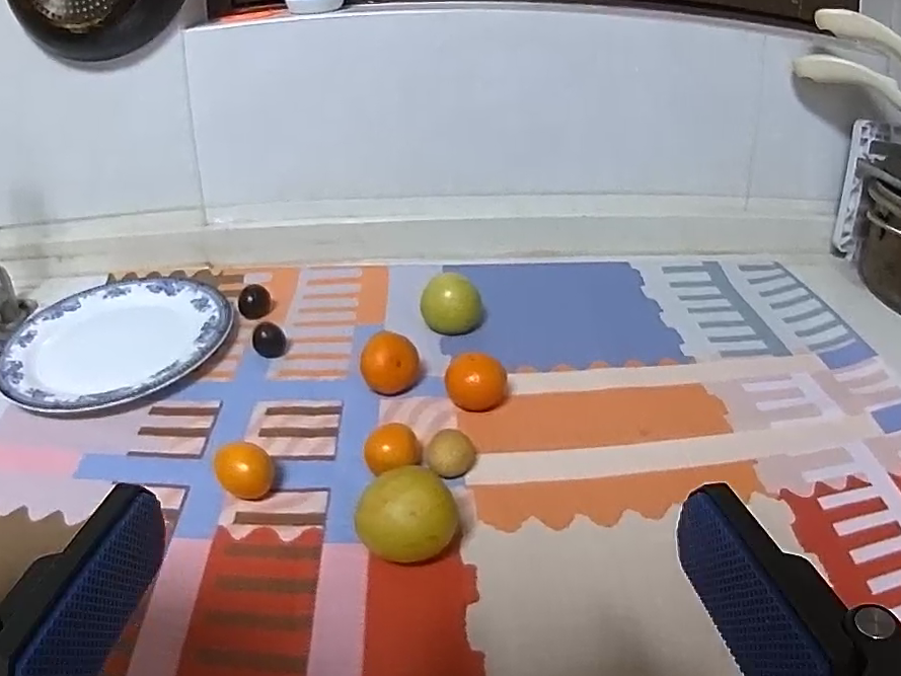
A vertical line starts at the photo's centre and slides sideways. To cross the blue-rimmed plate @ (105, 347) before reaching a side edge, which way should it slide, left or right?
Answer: left
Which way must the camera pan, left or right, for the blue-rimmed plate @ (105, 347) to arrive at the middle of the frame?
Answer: left
